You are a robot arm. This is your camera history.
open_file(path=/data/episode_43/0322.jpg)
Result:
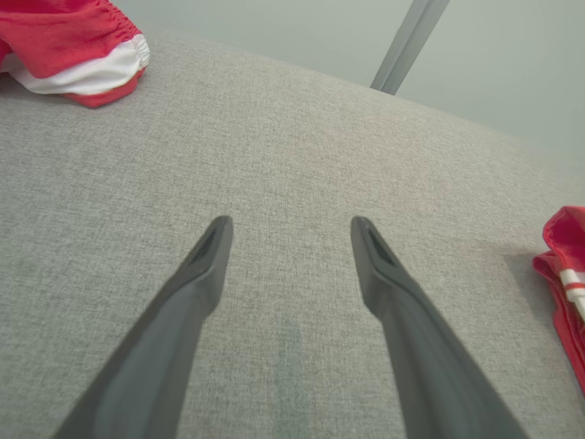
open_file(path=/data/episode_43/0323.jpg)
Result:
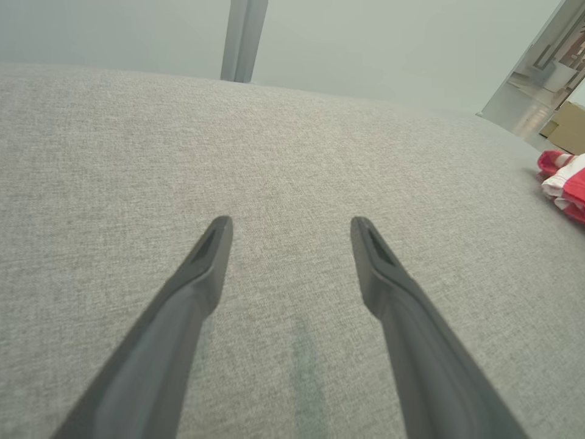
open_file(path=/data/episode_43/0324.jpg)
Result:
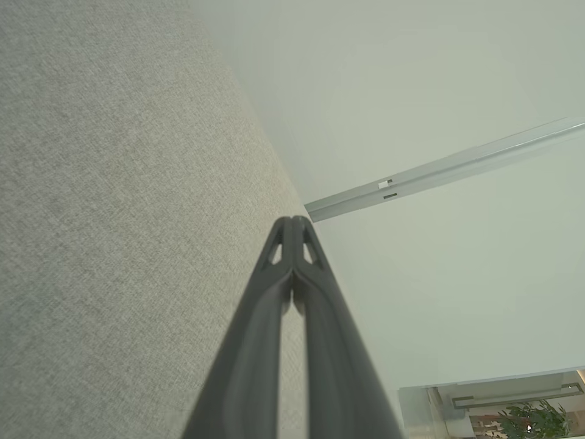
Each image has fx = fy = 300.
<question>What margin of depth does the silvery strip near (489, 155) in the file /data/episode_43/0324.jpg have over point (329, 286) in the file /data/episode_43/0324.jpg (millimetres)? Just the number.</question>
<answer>621</answer>
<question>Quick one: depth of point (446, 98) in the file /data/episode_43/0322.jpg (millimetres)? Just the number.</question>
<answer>725</answer>
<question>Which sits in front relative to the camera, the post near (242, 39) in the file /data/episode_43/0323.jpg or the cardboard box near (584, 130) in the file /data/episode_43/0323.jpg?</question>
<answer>post</answer>
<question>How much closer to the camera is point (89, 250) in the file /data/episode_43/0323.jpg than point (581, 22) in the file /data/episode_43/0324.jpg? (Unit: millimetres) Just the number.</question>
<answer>380</answer>
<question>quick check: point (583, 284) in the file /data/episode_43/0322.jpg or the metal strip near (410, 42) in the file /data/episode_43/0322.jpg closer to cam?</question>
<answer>point (583, 284) in the file /data/episode_43/0322.jpg</answer>
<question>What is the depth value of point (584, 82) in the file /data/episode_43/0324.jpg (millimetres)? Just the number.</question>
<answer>567</answer>
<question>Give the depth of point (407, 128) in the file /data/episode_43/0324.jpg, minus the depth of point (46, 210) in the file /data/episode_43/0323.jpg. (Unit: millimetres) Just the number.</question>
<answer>542</answer>
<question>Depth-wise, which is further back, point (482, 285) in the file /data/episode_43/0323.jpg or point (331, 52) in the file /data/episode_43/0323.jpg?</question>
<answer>point (331, 52) in the file /data/episode_43/0323.jpg</answer>
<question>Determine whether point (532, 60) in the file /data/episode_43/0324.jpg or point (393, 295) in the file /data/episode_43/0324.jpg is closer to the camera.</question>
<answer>point (532, 60) in the file /data/episode_43/0324.jpg</answer>
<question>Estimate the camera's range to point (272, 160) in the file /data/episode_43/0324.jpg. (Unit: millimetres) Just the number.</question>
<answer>403</answer>
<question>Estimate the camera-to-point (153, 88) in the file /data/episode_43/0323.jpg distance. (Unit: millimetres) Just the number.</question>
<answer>253</answer>
